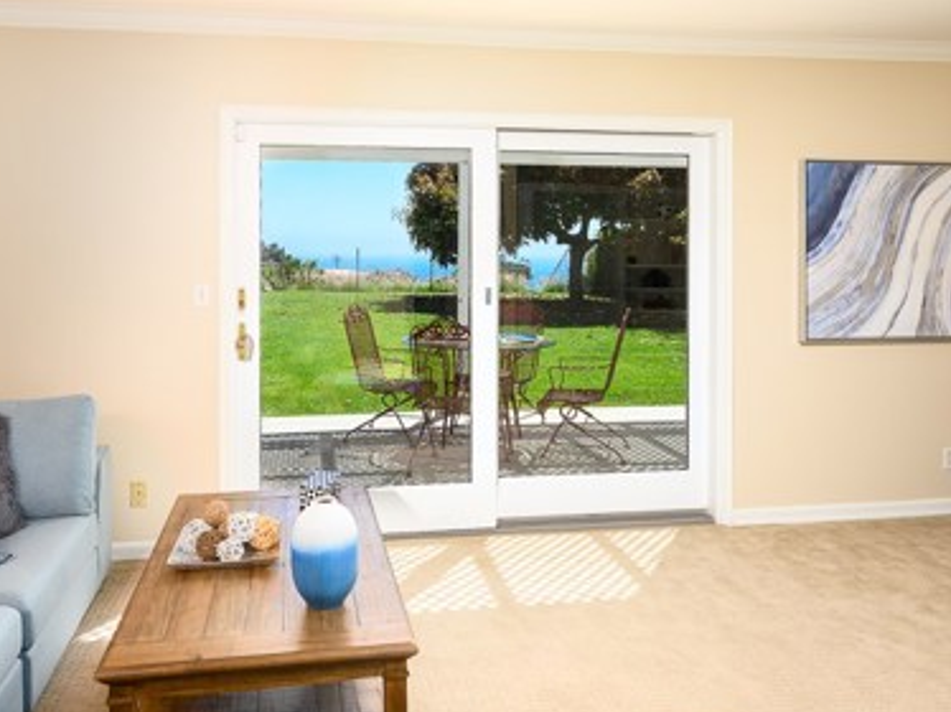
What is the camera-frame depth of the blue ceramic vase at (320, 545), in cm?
213.3
